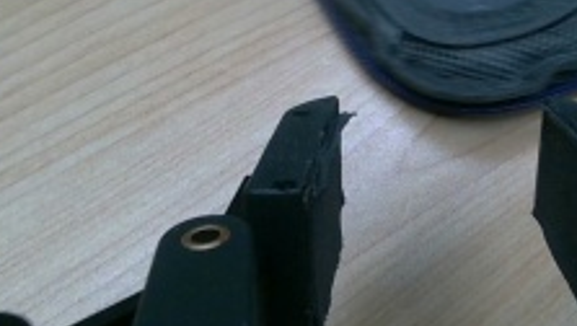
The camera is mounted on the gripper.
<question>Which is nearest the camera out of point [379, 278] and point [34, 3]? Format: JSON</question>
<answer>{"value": "point [379, 278]"}</answer>
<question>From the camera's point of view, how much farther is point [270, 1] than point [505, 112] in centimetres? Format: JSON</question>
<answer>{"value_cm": 2.9}</answer>
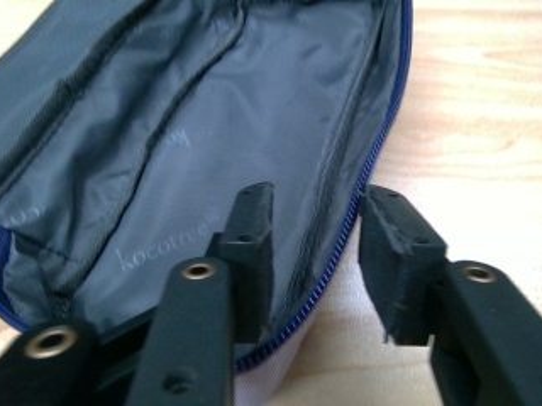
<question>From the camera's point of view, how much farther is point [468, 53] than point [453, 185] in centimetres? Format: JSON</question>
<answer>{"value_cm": 3.8}</answer>
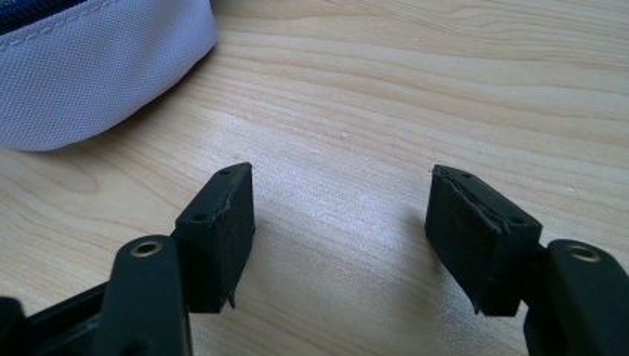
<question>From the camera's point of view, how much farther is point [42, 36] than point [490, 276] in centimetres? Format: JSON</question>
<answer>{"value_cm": 2.1}</answer>
